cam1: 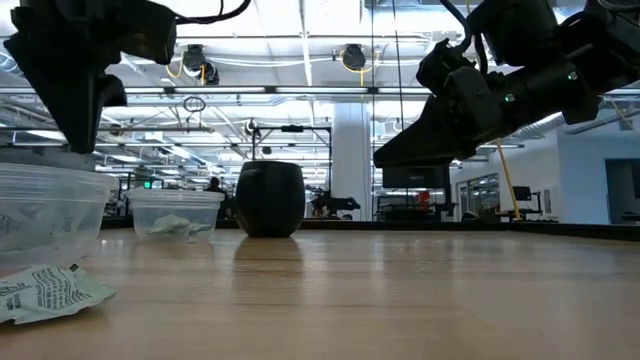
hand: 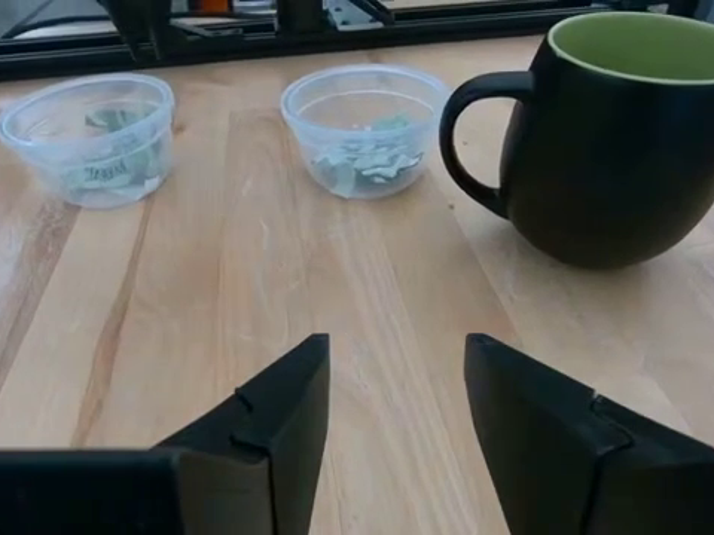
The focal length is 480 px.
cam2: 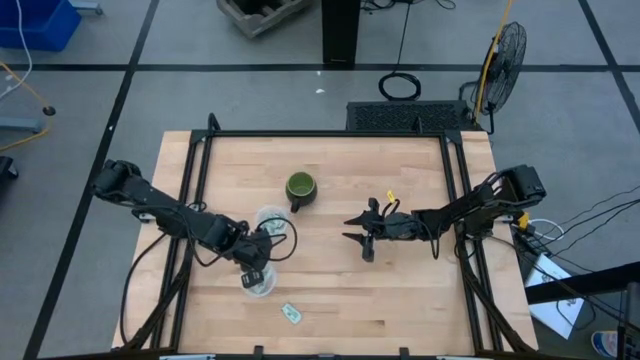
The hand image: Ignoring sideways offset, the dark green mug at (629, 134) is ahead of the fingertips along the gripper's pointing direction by 10.0 cm.
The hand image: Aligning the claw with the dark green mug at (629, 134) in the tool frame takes 10.0 cm right and 4.0 cm up.
